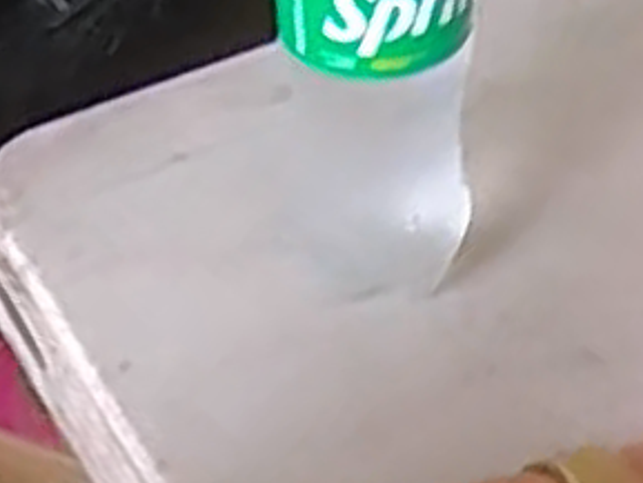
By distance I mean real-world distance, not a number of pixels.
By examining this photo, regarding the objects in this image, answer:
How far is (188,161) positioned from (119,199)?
0.027m

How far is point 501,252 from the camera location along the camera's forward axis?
453 mm

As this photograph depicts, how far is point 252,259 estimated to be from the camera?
0.458 m

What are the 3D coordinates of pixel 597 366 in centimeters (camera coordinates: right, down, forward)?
(8.2, 3.7, 41.8)

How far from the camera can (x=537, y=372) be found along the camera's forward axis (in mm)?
421

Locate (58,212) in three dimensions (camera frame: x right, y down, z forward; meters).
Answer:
(-0.087, -0.010, 0.478)

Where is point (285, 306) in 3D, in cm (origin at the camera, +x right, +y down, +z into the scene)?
(-1.1, 2.0, 44.6)

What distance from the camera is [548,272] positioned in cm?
44.6

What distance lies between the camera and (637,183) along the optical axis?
18.73 inches

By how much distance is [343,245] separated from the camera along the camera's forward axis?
45.4 cm

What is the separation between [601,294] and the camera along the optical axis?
0.438 m

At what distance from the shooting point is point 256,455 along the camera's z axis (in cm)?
40.9

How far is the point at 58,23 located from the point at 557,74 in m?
1.236

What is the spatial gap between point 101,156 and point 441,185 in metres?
0.130

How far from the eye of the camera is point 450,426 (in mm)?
411

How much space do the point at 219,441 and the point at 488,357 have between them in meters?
0.084

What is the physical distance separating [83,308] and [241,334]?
50mm
